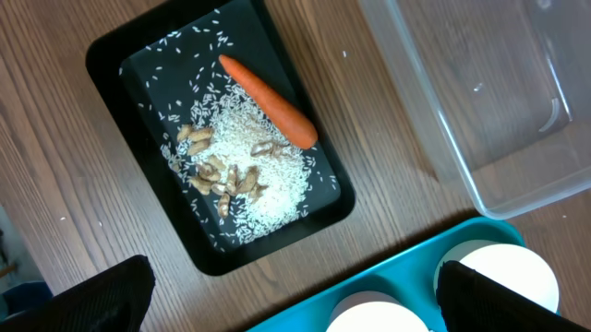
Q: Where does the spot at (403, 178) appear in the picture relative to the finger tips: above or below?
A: Above.
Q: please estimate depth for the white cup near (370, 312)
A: Roughly 31.1 centimetres.
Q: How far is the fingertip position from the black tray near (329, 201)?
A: Roughly 25.4 centimetres.
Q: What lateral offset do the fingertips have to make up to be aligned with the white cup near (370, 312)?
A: Right by 7.8 centimetres.
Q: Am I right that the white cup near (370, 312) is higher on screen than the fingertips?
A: No.
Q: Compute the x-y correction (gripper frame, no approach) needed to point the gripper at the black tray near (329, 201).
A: Right by 3.8 centimetres, down by 11.6 centimetres.
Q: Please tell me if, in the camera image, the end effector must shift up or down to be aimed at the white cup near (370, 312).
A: Down.
